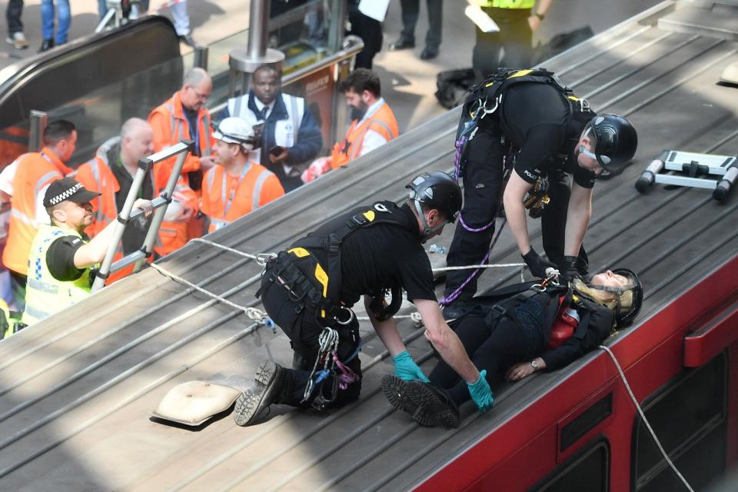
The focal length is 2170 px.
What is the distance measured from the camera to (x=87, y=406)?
32.4 ft

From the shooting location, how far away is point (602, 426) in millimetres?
10148

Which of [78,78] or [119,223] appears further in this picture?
[78,78]

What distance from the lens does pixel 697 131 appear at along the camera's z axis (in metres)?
15.2

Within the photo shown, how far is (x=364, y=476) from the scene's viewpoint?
8.89 m

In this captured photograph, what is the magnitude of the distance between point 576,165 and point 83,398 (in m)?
2.87

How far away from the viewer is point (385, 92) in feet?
78.1

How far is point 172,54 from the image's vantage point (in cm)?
1894

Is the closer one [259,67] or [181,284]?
[181,284]

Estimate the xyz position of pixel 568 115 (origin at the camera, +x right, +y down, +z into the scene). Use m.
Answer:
(0.98, -0.64, 10.63)

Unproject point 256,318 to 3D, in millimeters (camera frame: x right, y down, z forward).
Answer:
(-586, 378, 11266)

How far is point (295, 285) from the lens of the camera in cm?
940

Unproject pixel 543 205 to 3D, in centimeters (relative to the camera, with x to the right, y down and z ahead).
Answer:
(90, -21, 1114)

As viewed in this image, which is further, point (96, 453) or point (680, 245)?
point (680, 245)

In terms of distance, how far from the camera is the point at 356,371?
9922 millimetres

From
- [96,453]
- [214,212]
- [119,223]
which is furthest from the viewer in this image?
[214,212]

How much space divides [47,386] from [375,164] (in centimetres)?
497

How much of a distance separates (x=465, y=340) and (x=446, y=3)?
19.1m

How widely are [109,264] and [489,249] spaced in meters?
2.05

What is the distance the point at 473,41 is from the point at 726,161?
12.7m

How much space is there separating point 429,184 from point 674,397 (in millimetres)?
2391

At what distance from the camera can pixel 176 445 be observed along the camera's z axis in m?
9.30

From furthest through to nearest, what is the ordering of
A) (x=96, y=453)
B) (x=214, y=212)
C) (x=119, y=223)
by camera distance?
1. (x=214, y=212)
2. (x=119, y=223)
3. (x=96, y=453)
